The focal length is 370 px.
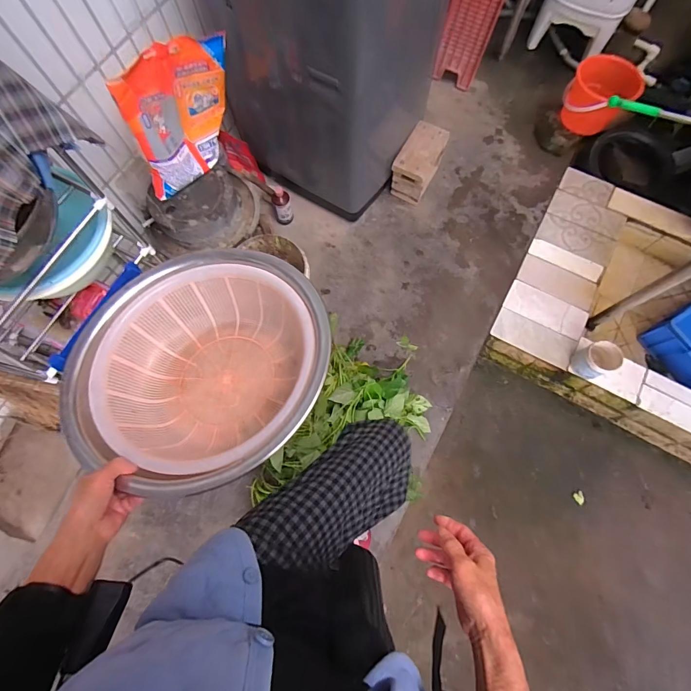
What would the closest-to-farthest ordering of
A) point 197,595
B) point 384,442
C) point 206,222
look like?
point 197,595
point 384,442
point 206,222

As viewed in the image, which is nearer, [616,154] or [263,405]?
[263,405]

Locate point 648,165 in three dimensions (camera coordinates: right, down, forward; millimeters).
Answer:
(1203, -716, 1482)

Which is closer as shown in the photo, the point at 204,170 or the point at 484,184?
the point at 204,170

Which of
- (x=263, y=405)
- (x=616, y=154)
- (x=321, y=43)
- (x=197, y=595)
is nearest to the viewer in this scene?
(x=197, y=595)

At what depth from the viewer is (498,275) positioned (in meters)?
1.39

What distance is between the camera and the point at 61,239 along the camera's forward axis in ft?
2.59

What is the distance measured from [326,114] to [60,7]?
2.091 ft

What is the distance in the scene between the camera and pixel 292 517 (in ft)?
1.70

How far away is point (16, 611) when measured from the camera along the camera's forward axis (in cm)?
32.7

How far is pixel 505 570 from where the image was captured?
1.30 meters

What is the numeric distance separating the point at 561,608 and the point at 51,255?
1805 millimetres

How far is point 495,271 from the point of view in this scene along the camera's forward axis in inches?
55.03

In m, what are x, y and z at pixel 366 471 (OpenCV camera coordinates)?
(0.035, 0.206, 0.610)

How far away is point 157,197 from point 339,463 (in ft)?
3.44

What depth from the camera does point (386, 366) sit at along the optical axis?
1.34 meters

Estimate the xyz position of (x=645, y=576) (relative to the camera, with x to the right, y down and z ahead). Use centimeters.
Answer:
(103.4, 79.8, 128.6)

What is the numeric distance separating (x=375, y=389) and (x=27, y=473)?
47.80 inches

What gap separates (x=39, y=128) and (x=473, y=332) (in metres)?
1.23

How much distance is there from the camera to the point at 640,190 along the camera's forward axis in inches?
58.07

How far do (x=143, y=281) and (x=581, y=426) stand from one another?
4.973 ft

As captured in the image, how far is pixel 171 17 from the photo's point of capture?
1.05 meters

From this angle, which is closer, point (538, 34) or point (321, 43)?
point (321, 43)
